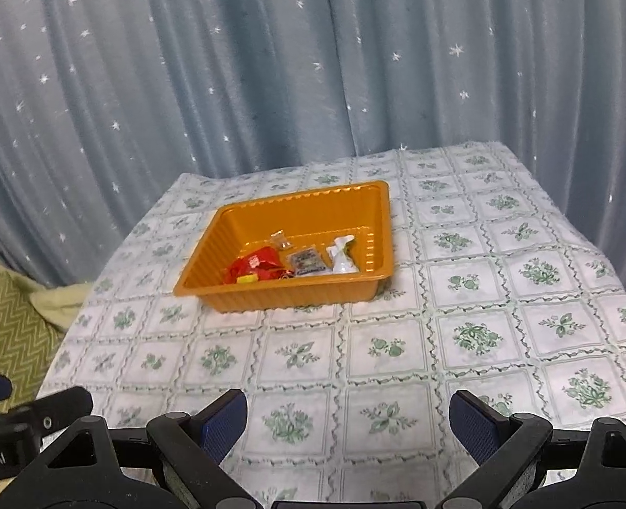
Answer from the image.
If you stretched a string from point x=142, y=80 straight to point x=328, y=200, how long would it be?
about 23 in
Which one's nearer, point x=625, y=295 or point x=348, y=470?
point x=348, y=470
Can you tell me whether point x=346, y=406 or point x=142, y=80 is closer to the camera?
point x=346, y=406
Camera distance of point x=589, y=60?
about 26 in
